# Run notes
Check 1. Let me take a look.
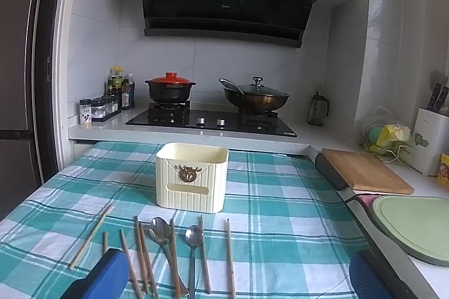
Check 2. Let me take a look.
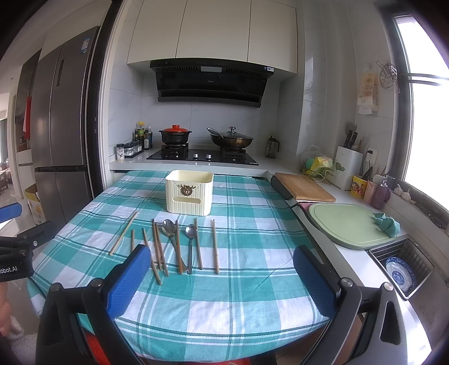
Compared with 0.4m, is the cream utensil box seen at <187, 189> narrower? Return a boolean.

true

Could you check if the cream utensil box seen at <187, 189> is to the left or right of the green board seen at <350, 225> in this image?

left

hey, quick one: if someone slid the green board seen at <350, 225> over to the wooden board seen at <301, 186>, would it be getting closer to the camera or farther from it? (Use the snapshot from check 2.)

farther

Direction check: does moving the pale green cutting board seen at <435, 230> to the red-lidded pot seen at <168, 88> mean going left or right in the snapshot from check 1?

left

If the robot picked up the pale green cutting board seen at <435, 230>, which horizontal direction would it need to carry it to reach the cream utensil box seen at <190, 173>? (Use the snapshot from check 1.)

left

